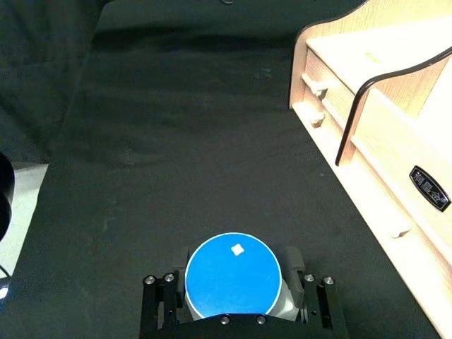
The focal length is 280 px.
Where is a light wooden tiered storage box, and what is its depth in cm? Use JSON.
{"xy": [371, 90], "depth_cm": 20.3}
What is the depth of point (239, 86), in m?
0.39
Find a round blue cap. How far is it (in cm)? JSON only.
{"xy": [233, 275], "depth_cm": 14.5}
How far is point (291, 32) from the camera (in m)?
0.49
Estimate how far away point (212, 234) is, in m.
0.24
